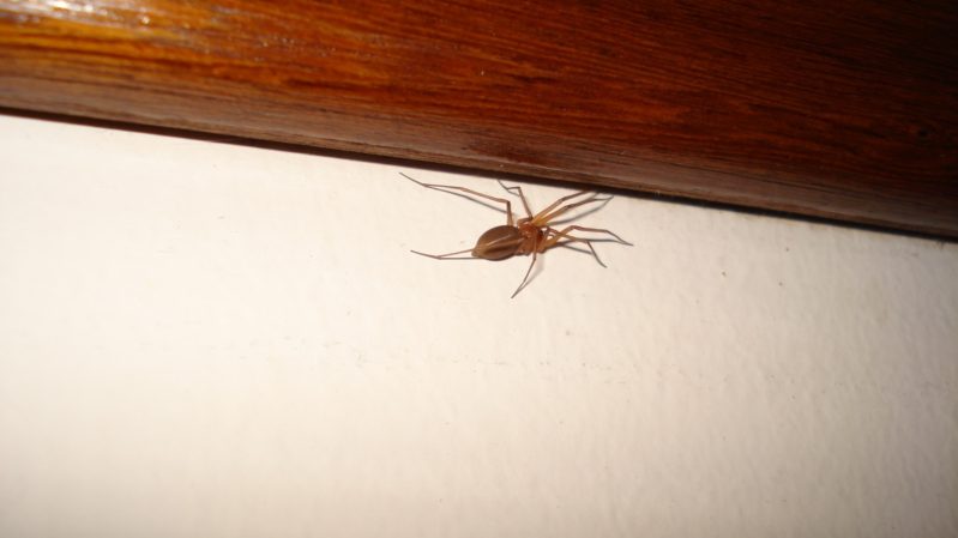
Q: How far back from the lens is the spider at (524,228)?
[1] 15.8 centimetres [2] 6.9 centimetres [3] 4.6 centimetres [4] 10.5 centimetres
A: [4] 10.5 centimetres
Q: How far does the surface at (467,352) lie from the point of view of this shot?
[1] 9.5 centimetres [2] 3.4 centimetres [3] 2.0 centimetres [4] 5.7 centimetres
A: [1] 9.5 centimetres
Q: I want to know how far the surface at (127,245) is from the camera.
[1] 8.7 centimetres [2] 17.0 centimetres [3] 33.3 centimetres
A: [1] 8.7 centimetres
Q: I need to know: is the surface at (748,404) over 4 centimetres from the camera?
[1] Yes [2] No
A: [1] Yes
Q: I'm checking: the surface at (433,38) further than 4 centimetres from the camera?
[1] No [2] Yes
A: [2] Yes
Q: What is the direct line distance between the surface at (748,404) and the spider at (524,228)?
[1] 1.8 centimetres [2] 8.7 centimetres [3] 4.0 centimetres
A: [3] 4.0 centimetres
